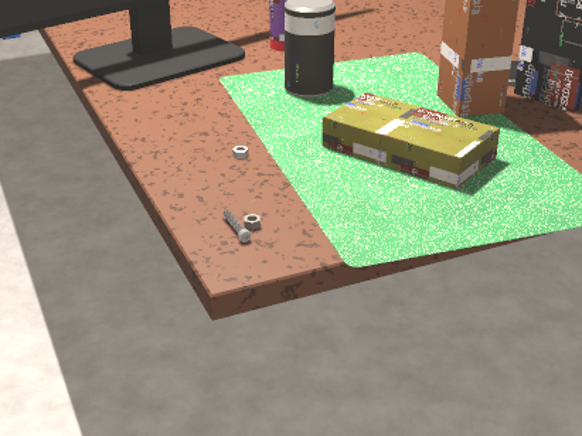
The 3D distance between the box at pixel <411, 139> and the can at pixel <309, 46> comes to 235 mm.
The distance between the lens and point <200, 9> is 1509 mm.
The distance of point <140, 261> from point <317, 157> is about 1031 mm.
